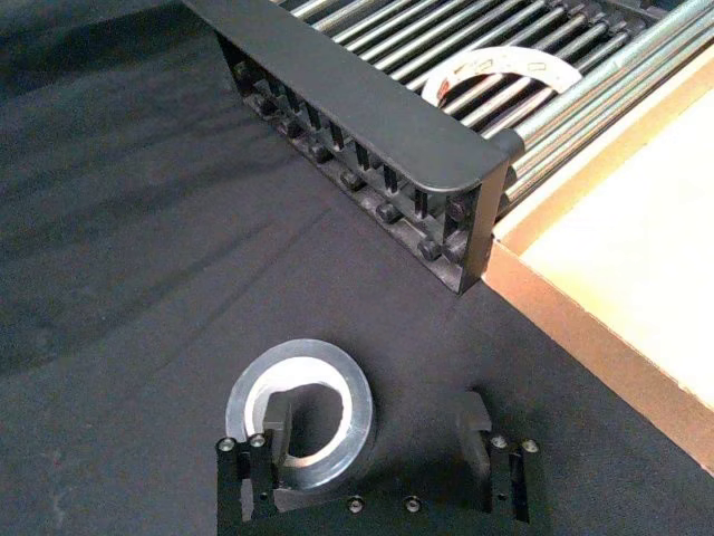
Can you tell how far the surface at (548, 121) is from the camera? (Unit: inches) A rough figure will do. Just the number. 6
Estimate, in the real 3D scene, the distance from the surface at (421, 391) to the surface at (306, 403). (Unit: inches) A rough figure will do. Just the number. 2
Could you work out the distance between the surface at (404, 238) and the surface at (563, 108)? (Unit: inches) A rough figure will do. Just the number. 4
